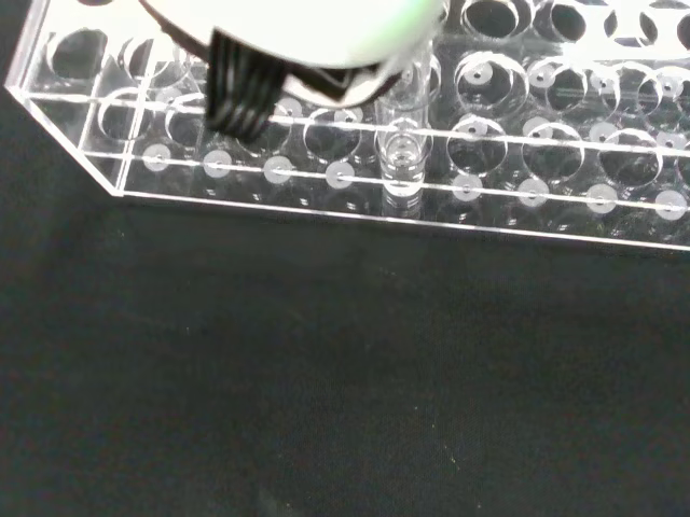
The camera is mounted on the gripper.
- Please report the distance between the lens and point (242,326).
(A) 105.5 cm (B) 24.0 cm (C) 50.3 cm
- (B) 24.0 cm
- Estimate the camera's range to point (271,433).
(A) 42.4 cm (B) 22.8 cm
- (B) 22.8 cm
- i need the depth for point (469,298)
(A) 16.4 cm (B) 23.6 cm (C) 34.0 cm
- (B) 23.6 cm
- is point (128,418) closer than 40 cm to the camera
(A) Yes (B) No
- (A) Yes
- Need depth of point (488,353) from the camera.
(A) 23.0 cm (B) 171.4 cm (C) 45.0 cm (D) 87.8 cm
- (A) 23.0 cm
